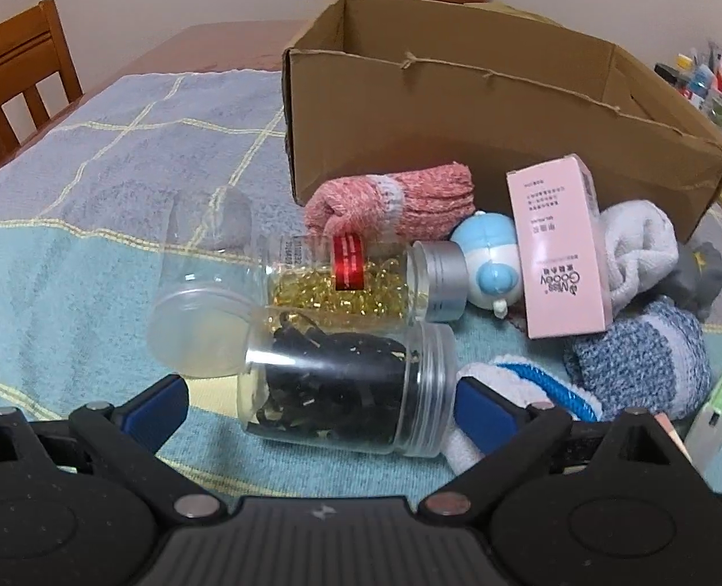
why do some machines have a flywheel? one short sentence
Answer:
It stores rotational energy to keep the machine's speed steady.
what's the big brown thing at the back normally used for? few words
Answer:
storing or shipping items
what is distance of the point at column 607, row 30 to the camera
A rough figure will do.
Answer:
0.97 meters
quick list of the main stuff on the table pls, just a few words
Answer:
cardboard box, clear jars, rolled socks, pink box, blue-white toy
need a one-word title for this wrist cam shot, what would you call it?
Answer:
Clutter
